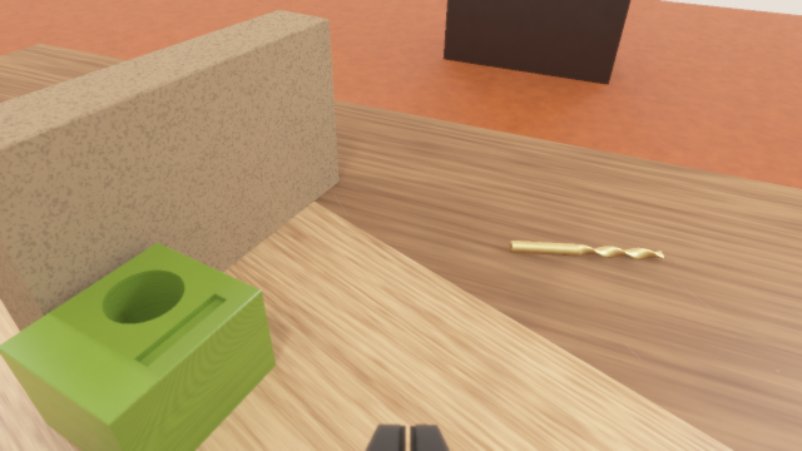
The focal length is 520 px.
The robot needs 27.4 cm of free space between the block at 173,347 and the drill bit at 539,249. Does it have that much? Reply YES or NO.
NO.
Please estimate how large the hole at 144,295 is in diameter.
Approximately 3.4 cm.
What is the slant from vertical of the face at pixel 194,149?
Approximately 0°.
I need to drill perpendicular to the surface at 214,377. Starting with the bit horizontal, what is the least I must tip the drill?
Approximately 0°.
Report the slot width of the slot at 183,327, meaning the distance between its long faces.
Approximately 0.8 cm.
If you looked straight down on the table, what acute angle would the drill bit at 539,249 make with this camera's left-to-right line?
Approximately 4°.
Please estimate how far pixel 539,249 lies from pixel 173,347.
Approximately 22.5 cm.
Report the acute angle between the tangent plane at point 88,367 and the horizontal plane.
Approximately 0°.
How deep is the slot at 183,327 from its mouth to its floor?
Approximately 0.3 cm.
